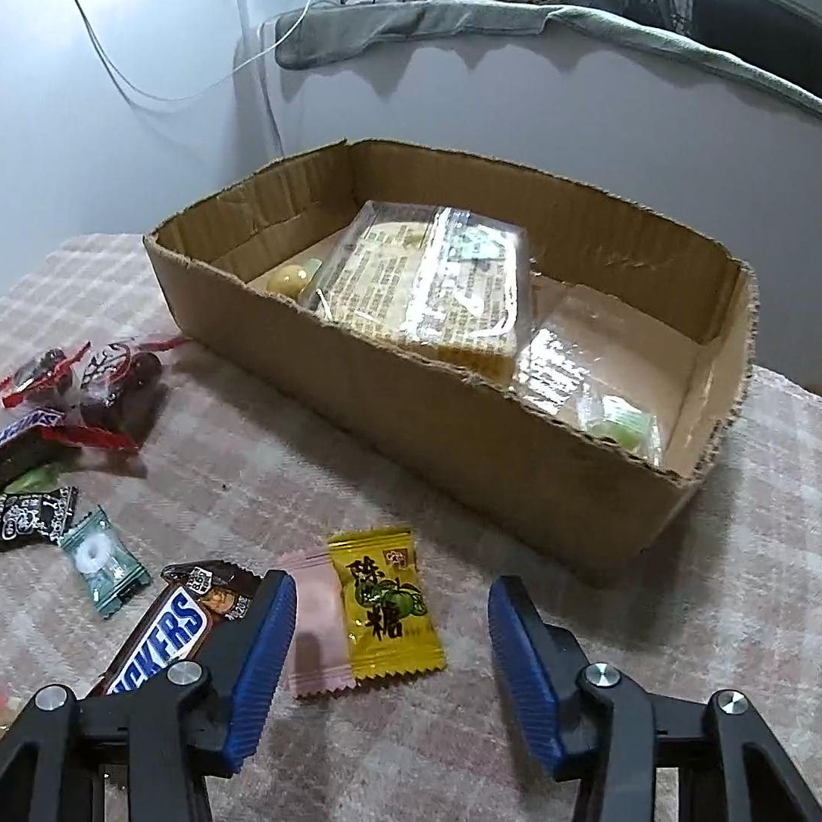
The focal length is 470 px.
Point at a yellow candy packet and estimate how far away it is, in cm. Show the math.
Position in the image: (391, 630)
Edge pixels: (343, 610), (422, 595)
Size in the image = sqrt((422 - 343)^2 + (610 - 595)^2) = 80 px
Real size ≈ 2.5 cm
Depth = focal length * real size / size in the image = 470 * 2.5 / 80 = 14.7 cm
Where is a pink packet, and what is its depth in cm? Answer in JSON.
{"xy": [319, 661], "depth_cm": 13.2}
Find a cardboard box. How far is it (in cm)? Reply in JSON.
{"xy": [635, 271], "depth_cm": 20.8}
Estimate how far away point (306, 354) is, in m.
0.155
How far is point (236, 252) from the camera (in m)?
0.245
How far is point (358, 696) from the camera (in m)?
0.128
